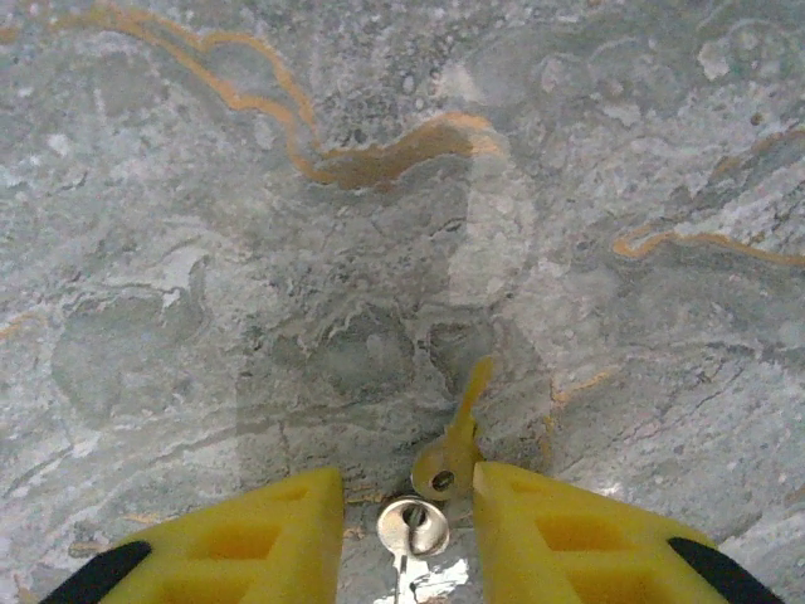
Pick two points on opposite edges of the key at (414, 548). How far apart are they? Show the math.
True span: about 1.1 cm
Opposite edges: (393, 554), (448, 541)
Span in pixels = sqrt((448 - 393)^2 + (554 - 541)^2) = 57 px
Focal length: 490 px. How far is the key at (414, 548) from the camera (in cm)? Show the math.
Depth = focal length * true span / span in pixels = 490 * 1.1 / 57 = 9.5 cm
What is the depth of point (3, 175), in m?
0.080
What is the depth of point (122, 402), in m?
0.089
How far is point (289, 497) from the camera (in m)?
0.079
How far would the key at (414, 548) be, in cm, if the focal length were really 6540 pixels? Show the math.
Depth = focal length * true span / span in pixels = 6540 * 1.1 / 57 = 126.2 cm
